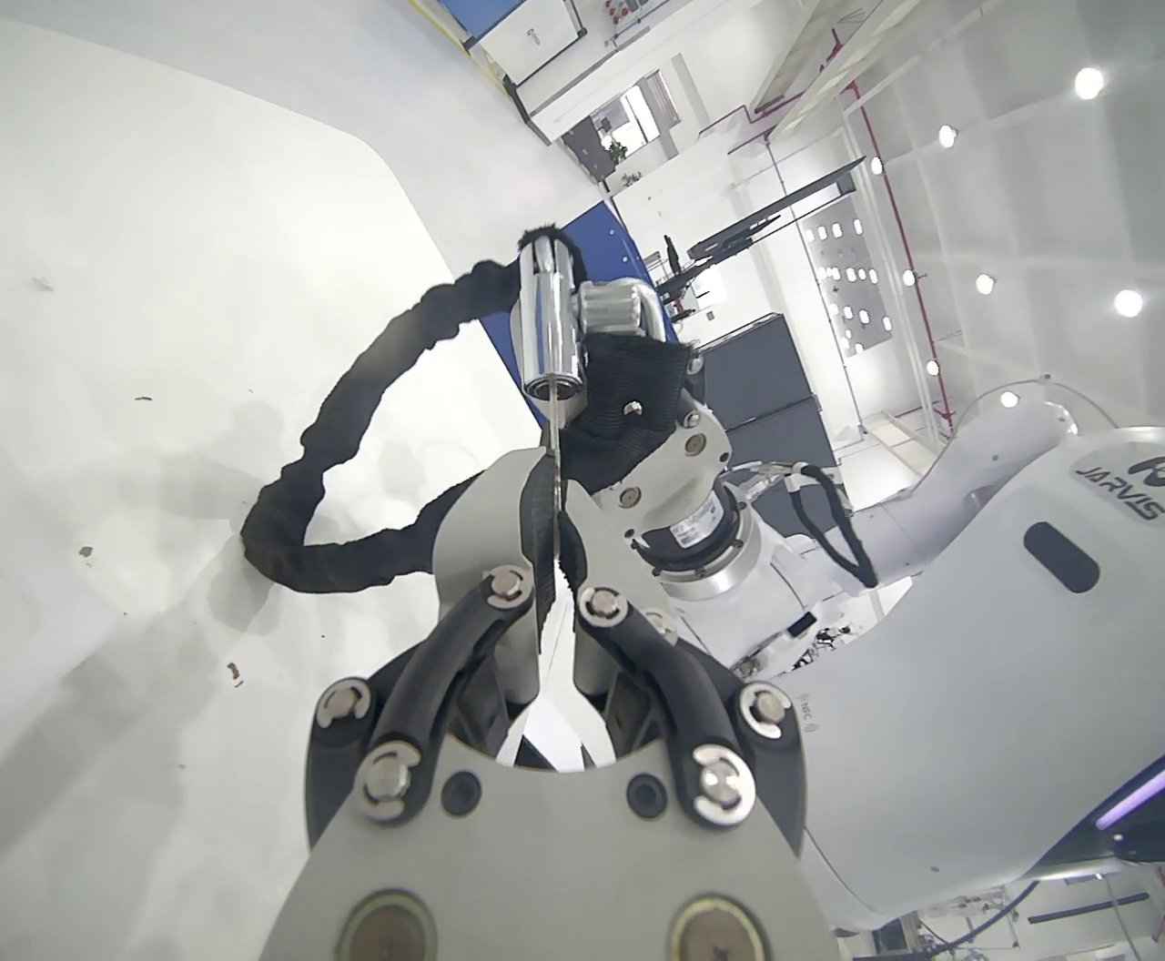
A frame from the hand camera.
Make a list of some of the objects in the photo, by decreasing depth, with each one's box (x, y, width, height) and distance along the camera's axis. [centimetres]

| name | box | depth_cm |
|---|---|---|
| dark gray cabinet | [562, 116, 53, 66] | 571.7 |
| white cabinet | [479, 0, 101, 84] | 397.7 |
| dark gray cabinet | [703, 314, 133, 222] | 350.4 |

